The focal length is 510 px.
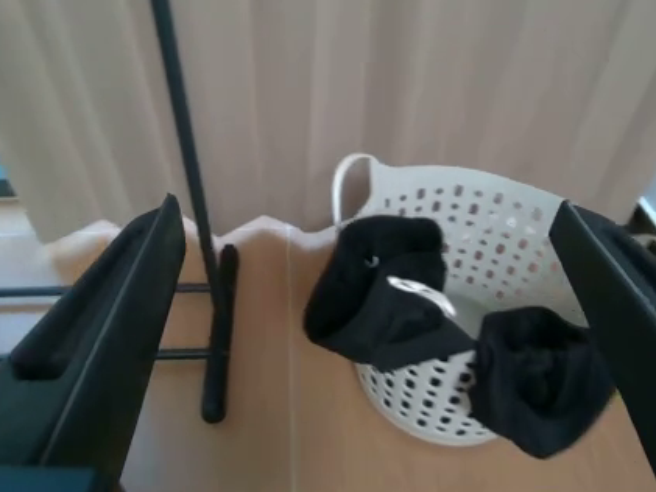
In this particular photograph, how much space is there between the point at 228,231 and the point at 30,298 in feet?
1.419

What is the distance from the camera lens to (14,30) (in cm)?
86.7

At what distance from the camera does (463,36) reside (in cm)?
89.5

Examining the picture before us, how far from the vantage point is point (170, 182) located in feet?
3.701

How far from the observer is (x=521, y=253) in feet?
3.010

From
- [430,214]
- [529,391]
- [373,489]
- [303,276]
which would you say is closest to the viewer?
[529,391]

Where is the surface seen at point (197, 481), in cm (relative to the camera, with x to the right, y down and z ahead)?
(-20.3, 36.6, 78.4)

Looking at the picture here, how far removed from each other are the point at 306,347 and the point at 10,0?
0.791 metres

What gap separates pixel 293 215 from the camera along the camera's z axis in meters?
1.152

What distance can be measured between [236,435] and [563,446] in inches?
20.01

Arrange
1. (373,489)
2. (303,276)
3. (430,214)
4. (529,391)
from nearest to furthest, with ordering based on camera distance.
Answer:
(529,391)
(373,489)
(430,214)
(303,276)

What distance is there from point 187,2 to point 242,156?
0.323m

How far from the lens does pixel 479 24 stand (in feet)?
2.896

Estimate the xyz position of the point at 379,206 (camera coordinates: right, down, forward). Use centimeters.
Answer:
(8.6, -6.7, 85.6)

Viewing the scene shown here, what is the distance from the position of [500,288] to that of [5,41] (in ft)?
3.287

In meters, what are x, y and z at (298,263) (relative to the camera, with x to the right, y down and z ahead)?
(-0.067, 0.040, 1.138)

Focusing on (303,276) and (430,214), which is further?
(303,276)

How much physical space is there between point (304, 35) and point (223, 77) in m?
0.177

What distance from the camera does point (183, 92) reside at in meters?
0.671

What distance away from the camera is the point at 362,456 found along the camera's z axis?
0.815m

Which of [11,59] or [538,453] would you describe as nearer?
[538,453]

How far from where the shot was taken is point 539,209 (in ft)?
2.826

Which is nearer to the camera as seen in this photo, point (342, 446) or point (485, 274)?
point (342, 446)
